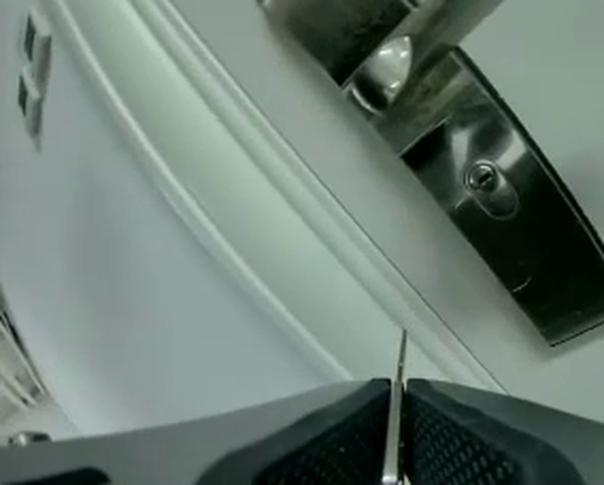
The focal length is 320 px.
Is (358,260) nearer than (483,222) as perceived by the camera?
No

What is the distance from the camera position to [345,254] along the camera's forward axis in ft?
0.780

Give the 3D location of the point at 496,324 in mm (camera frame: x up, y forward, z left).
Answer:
(-62, 198, -137)

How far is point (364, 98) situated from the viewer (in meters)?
0.129

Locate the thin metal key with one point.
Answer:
[396,409]

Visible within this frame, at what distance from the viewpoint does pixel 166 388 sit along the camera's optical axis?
2.059ft

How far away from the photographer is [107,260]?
500mm

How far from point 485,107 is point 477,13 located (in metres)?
0.059

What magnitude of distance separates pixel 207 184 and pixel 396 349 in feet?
0.659

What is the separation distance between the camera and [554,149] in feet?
0.438

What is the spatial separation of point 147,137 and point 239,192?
10.1 cm

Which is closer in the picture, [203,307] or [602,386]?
[602,386]

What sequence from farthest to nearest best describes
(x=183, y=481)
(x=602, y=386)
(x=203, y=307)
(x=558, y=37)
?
1. (x=203, y=307)
2. (x=602, y=386)
3. (x=558, y=37)
4. (x=183, y=481)

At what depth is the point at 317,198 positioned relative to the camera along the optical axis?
0.234m

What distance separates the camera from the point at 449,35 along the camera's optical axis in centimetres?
9.8

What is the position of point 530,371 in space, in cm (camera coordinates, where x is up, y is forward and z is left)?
(-10.6, 19.7, -17.1)

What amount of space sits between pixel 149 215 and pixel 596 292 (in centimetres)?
41.9

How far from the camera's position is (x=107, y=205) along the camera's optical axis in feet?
1.380
